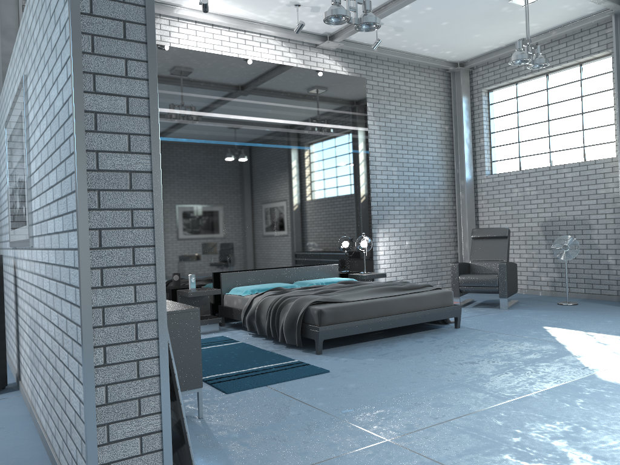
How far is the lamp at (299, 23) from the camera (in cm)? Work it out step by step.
Opposite edges: (298, 3), (298, 33)
Real size ≈ 38.1 cm
Size in pixels = 33 − 3 = 30 px
Focal length ≈ 540 px
Distance = focal length × real size ÷ size in pixels = 540 × 38.1 ÷ 30 = 685.8 cm
